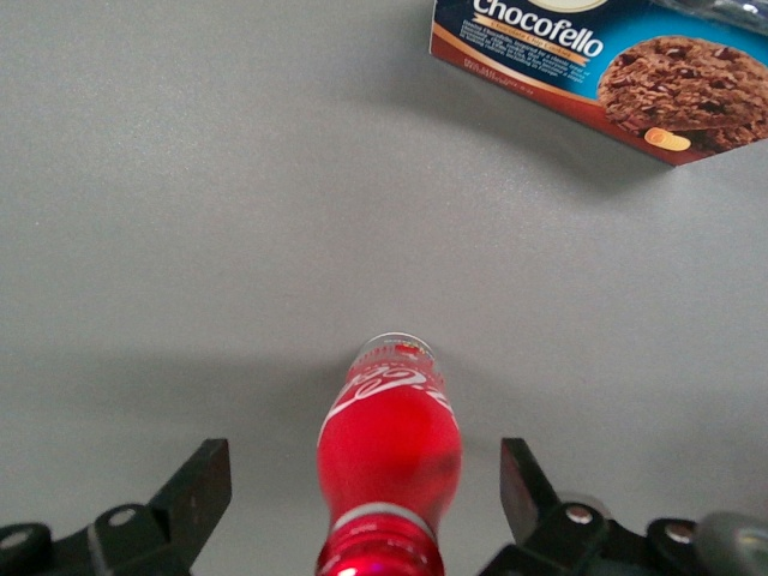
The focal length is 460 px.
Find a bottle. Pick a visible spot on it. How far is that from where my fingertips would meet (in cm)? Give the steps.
Where the fingertips would meet: at (360, 447), depth ≈ 15.5 cm
Bottle: at (390, 462), depth ≈ 13.6 cm
Ahead = object depth - fingertip depth = 13.6 - 15.5 = -1.9 cm
Right of the fingertips ≈ 1.0 cm
Down from the fingertips ≈ -0.2 cm
Straight-line distance = sqrt(ahead^2 + right^2 + down^2) = sqrt((-1.9)^2 + 1.0^2 + (-0.2)^2) = 2.2 cm
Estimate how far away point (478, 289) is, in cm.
27.1
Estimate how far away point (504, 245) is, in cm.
26.9
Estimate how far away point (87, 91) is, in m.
0.268
